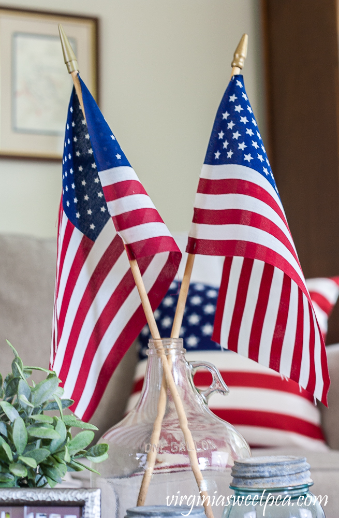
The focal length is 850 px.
Query: How far does the glass jug handle at (215, 381) sit from the zinc mason jar lid at (270, 473)? [inches]
Result: It comes to 7.5 in.
Query: Not the pixel distance, the real one: how far is the wooden flag pole at (180, 313) from the spot at pixel (36, 392)? [inches]
Result: About 9.8 in.
Query: Which is nearer in depth, the wooden flag pole at (180, 313) or the flag with stars and stripes at (102, 258)?
Result: The wooden flag pole is closest.
Query: How far does the camera sit from the zinc mason jar lid at (270, 473)? [inches]
Result: About 28.2 in from the camera.
